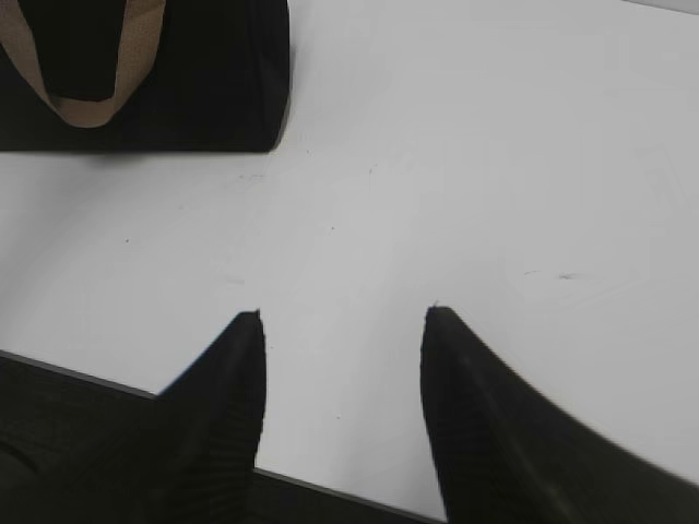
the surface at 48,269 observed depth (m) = 0.382
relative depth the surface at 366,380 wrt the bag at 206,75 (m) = -0.055
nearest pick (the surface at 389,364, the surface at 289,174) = surface at 389,364
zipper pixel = Not in view
